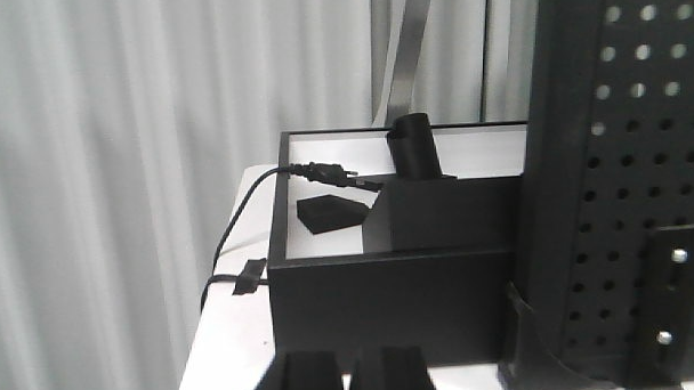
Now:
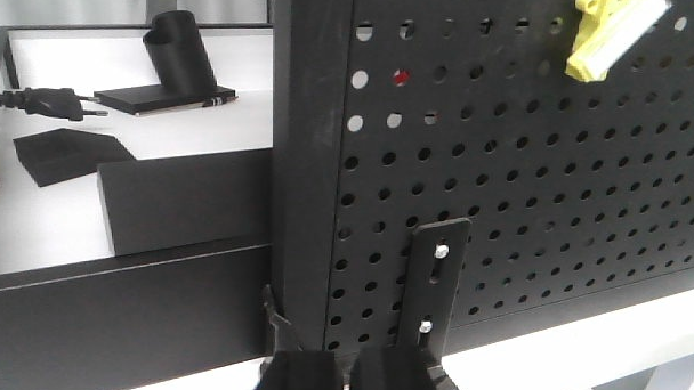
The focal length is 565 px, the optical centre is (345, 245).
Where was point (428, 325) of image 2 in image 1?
[666, 336]
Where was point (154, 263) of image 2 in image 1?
[420, 257]
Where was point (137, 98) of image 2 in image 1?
[380, 180]
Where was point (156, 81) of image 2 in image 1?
[393, 171]
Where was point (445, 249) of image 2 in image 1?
[683, 253]
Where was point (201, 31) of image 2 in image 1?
[432, 130]
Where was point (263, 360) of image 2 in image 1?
[500, 363]
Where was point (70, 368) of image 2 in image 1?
[348, 342]
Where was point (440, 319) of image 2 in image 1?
[678, 333]
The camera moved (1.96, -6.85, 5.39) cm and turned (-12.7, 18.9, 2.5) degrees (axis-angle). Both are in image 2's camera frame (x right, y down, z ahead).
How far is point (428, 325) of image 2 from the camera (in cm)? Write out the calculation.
Same point in image 1: (666, 336)
Lens distortion: small
With the camera's turn undone = (666, 336) rotated by (12.7, -18.9, -2.5) degrees = (450, 197)
Shift in y = 197 - 325 = -128 px
Pixels from centre = 197 - 245 = -48 px
Depth = (focal length * move down - pixels from centre * move ahead) / shift = (565 * (-6.85) - (-48) * 5.39) / (-128) = (-3870.25 - (-258.72)) / (-128) = -3611.53 / (-128) = 28.2 cm
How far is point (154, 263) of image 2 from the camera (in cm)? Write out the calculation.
Same point in image 1: (420, 257)
Lens distortion: small
With the camera's turn undone = (420, 257) rotated by (12.7, -18.9, -2.5) degrees = (228, 129)
Shift in y = 129 - 263 = -134 px
Pixels from centre = 129 - 245 = -116 px
Depth = (focal length * move down - pixels from centre * move ahead) / shift = (565 * (-6.85) - (-116) * 5.39) / (-134) = (-3870.25 - (-625.24)) / (-134) = -3245.01 / (-134) = 24.2 cm
